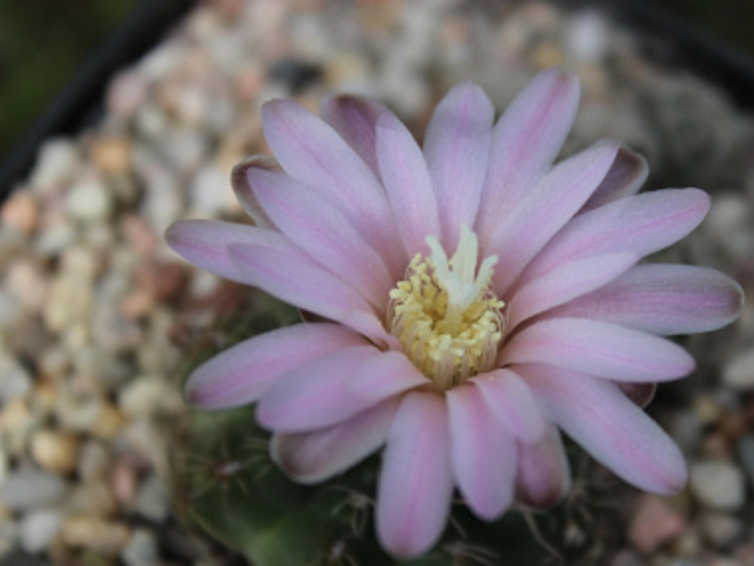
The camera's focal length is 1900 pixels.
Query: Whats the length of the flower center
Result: 1.5 cm
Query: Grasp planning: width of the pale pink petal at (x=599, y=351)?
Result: 0.4 cm
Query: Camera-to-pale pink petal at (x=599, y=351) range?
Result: 16.1 cm
